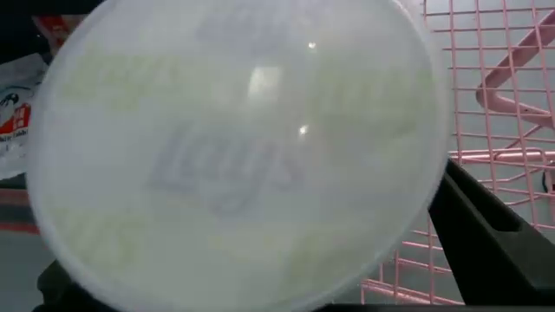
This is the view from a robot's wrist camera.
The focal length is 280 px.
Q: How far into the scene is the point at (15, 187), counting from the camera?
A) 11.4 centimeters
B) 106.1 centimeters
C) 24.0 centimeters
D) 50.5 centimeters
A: D)
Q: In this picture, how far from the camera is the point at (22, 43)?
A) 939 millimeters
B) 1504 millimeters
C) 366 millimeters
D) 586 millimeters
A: D)
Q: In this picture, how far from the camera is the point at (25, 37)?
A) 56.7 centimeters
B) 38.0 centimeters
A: A)
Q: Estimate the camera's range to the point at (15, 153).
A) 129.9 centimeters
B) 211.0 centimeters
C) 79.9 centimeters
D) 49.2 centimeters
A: D)
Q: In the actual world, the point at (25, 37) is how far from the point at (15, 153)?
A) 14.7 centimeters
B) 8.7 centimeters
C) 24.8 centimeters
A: C)
